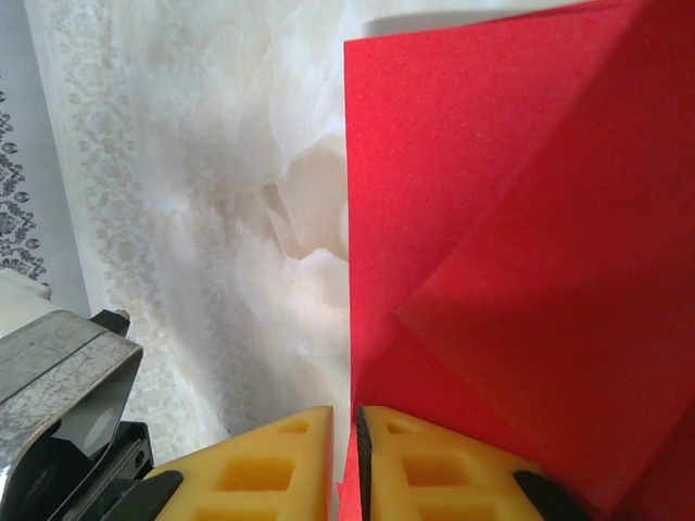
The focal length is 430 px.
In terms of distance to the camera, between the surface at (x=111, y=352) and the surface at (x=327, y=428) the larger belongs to the surface at (x=111, y=352).
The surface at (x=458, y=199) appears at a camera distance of 2.6 inches.
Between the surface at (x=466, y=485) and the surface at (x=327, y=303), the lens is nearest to the surface at (x=466, y=485).
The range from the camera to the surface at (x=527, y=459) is 2.6 inches.
